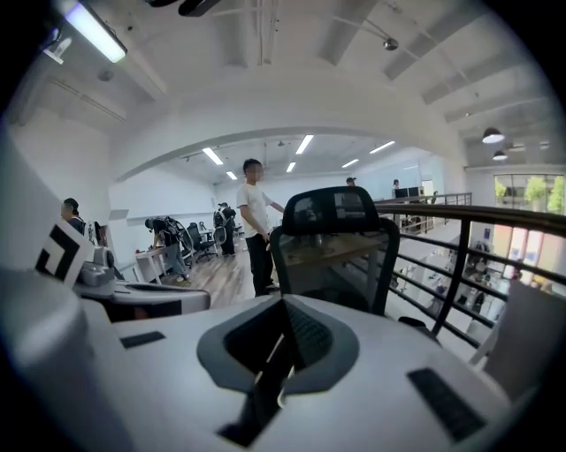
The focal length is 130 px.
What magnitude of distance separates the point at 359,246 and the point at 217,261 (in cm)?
362.6

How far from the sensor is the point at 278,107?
145.5 cm

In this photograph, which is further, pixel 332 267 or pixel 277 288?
pixel 277 288

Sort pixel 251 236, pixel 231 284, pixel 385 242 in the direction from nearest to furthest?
pixel 385 242
pixel 251 236
pixel 231 284

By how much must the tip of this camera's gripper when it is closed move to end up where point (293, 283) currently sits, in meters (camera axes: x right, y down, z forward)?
(0.049, 0.196, 0.464)

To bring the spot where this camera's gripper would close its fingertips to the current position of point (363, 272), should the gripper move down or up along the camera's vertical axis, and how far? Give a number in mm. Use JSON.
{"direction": "down", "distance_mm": 119}

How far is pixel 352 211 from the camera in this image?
44.1 cm

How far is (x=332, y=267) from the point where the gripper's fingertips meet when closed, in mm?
467

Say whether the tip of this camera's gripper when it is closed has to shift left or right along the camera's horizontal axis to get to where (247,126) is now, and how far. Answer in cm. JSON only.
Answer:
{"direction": "left", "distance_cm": 45.8}

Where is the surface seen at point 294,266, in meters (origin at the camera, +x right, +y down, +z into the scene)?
(0.046, 0.168, 0.574)

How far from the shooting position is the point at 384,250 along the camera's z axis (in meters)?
0.43

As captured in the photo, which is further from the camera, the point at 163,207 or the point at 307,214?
the point at 163,207

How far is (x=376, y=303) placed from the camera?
42.3cm

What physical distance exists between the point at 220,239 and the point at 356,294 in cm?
357.9

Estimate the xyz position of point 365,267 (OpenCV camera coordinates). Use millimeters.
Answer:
(316, 151, 459)

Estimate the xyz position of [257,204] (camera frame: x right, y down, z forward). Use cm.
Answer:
(-28.8, -26.4, 146.4)

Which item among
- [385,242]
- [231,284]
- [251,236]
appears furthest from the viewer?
[231,284]

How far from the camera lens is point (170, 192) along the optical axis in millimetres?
3043

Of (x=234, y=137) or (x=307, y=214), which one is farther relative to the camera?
(x=234, y=137)

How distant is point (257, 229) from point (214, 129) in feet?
4.71

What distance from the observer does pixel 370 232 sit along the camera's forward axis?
44.2cm

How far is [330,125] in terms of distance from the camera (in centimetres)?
159.2

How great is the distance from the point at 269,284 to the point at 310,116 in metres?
2.46

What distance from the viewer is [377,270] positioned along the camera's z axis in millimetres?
439

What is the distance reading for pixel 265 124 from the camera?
1470 millimetres

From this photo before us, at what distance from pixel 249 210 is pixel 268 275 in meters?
0.85

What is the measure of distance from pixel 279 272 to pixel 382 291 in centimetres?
43.5
